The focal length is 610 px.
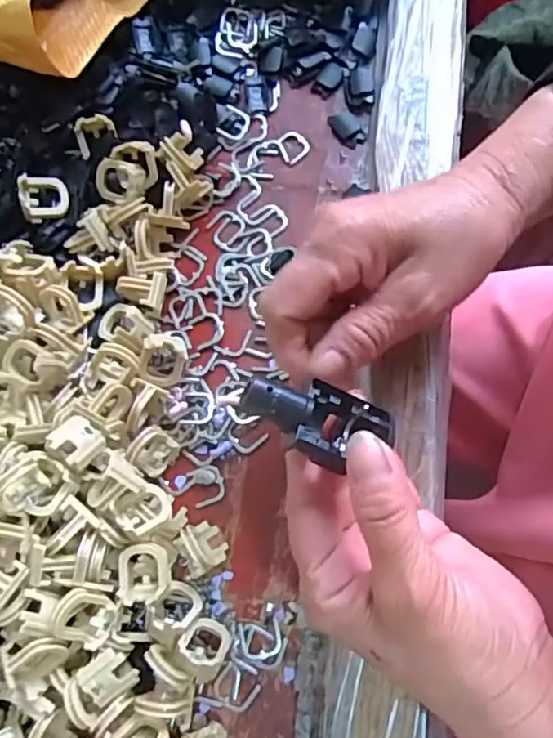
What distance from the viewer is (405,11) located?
34.7 cm

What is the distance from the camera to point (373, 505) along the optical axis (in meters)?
0.190

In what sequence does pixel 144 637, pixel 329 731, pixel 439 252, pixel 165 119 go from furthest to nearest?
pixel 165 119 > pixel 144 637 > pixel 329 731 > pixel 439 252

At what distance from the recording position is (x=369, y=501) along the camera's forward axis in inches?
7.52

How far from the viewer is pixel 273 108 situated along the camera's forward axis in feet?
1.180

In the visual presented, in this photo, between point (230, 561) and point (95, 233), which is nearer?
point (230, 561)

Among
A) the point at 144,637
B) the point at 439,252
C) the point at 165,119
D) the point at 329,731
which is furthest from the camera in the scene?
the point at 165,119

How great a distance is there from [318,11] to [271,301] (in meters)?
0.236

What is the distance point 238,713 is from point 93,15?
0.374 meters

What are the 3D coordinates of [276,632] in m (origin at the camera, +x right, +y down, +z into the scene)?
(0.000, 0.122, 0.278)

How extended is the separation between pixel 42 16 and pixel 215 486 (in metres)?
0.272

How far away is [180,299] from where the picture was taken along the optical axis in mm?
330

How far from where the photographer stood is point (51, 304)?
315mm

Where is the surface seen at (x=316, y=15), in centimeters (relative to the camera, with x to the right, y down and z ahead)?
(2.4, -21.0, 36.5)

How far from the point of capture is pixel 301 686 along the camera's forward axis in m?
0.269

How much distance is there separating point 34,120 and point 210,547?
259 millimetres

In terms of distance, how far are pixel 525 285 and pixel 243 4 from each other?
0.832ft

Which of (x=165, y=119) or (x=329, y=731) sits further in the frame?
(x=165, y=119)

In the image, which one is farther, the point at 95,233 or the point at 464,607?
the point at 95,233

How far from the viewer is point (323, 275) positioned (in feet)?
0.717

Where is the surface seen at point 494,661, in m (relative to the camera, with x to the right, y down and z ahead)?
(0.069, 0.092, 0.185)

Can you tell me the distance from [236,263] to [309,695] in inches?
8.49

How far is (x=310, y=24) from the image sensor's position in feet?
1.198
